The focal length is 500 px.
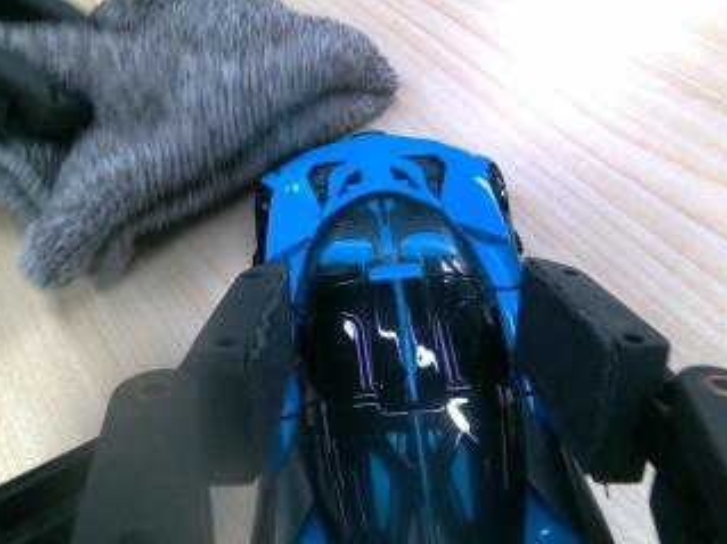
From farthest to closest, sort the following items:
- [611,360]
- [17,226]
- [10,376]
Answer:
[17,226] → [10,376] → [611,360]

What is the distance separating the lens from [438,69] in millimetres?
193

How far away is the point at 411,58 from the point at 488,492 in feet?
0.557

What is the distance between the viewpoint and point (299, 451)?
0.082 meters

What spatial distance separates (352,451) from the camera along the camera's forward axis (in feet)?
0.256

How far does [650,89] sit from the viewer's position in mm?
181

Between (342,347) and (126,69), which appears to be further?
(126,69)

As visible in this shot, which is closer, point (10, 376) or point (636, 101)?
point (10, 376)

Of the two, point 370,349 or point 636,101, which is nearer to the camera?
point 370,349

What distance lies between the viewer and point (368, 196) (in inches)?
4.66

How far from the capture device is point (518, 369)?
91 millimetres

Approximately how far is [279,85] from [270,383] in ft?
0.330

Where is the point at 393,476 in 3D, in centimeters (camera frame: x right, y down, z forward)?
(0.5, 3.1, 7.6)

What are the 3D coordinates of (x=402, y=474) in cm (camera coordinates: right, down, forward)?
(0.6, 3.1, 7.6)

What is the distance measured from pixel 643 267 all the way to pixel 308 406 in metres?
0.110

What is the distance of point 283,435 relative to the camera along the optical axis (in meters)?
0.085

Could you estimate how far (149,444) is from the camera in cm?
5.4

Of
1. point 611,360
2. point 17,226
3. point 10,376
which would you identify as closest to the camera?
point 611,360

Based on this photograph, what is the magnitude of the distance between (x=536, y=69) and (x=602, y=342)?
154 mm

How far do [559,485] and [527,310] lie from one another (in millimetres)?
29

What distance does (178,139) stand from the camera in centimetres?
13.8

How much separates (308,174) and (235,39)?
0.177 ft

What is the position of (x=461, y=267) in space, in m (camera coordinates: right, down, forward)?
(0.019, -0.001, 0.095)
